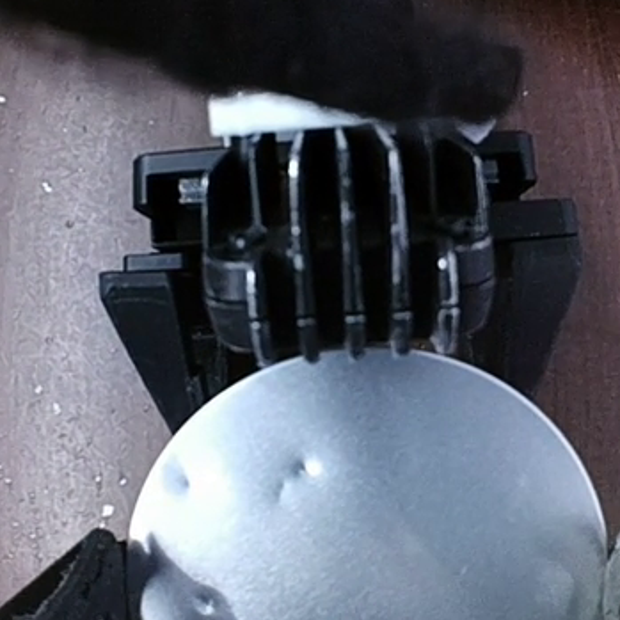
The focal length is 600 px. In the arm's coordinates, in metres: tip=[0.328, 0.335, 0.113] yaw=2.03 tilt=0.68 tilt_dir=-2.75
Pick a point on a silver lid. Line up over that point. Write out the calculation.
Silver lid: at (381, 516)
Going straight down, the gripper lands at: (366, 569)
Gap right in the picture ≈ 0.002 m
Gap up in the picture ≈ 0.011 m
Picture right, in the arm's axes = (cos(yaw), sin(yaw)) = (cos(2.03), sin(2.03)) = (-0.443, 0.896)
Picture up, in the arm's axes = (-sin(yaw), cos(yaw)) = (-0.896, -0.443)
Move = gap right × picture right + gap up × picture up = 0.002 × (-0.443, 0.896) + 0.011 × (-0.896, -0.443) = (-0.011, -0.003) m
Target = tip + move = (0.328, 0.335) + (-0.011, -0.003) = (0.317, 0.332) m
Length of the move = √((-0.011)² + (-0.003)²) = 0.011 m
Lined up before the move (within 0.02 m)? 0.011 < 0.02, so yes
